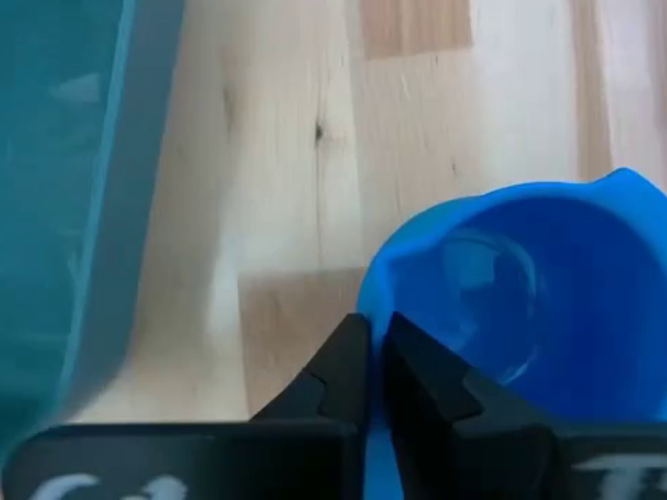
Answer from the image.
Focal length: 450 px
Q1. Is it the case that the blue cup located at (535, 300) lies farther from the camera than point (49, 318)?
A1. No.

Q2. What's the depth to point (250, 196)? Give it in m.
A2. 0.173 metres.

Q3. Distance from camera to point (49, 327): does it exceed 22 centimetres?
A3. No.

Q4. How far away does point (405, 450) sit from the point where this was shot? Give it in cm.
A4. 8.1 centimetres.

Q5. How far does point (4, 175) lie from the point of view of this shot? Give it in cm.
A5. 17.6 centimetres.

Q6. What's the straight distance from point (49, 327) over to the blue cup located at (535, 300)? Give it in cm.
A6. 17.8 centimetres.

